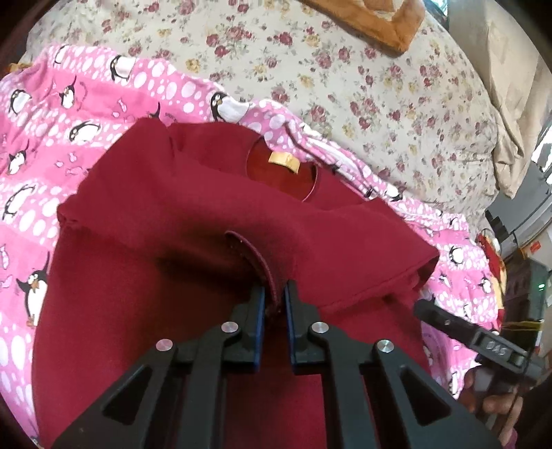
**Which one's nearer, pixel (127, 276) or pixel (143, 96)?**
pixel (127, 276)

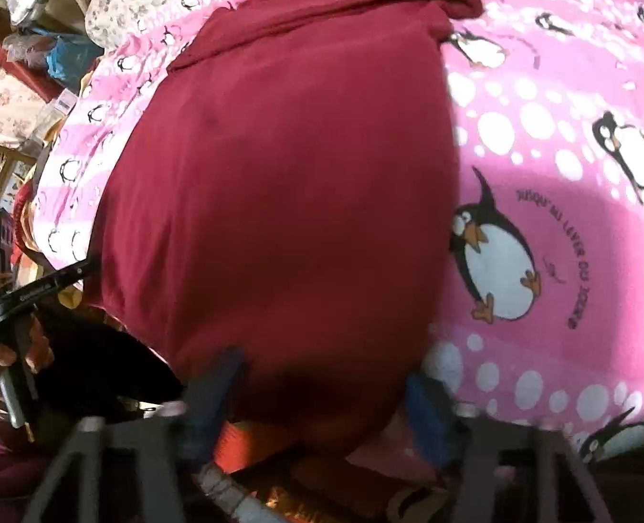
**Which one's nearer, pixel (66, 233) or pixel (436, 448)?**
pixel (436, 448)

